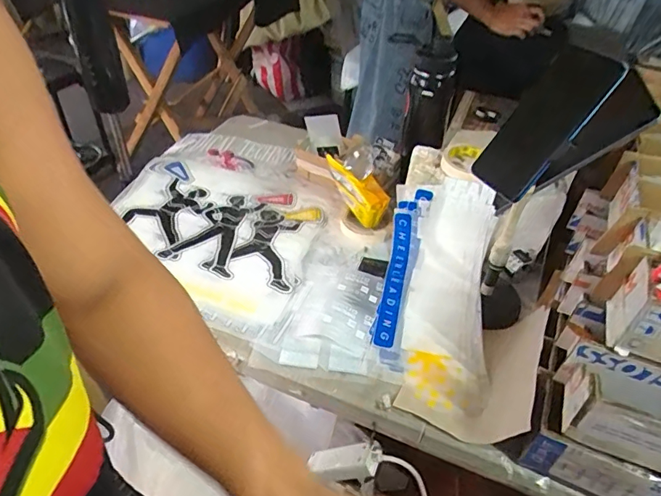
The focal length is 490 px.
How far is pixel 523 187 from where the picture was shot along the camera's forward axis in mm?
508

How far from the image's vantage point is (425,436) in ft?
1.940

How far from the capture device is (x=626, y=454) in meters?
0.474

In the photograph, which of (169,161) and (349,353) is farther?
(169,161)

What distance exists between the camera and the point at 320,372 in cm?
63.3

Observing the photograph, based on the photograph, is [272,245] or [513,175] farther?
[272,245]

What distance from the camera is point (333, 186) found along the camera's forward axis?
0.929m

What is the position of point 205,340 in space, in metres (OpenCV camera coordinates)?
(-0.093, 0.069, 0.365)

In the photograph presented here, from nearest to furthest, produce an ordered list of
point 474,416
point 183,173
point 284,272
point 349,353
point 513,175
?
point 513,175 < point 474,416 < point 349,353 < point 284,272 < point 183,173

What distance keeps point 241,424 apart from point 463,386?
1.257ft

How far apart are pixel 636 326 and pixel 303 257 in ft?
1.608

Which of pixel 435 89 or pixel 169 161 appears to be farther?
pixel 169 161

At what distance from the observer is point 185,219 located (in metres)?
0.867

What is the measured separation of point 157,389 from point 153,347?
29 millimetres

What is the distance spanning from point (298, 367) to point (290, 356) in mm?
22

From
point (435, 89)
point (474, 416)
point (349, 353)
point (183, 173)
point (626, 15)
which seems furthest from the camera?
point (626, 15)

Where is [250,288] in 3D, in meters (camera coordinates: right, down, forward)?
(-0.123, 0.062, 0.751)

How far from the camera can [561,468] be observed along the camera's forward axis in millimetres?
526

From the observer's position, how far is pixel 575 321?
1.781 ft

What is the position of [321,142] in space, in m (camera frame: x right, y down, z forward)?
(-0.019, -0.220, 1.025)

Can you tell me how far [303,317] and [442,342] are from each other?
19.9cm

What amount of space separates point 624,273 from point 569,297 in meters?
0.107

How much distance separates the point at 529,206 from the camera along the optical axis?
0.730 m
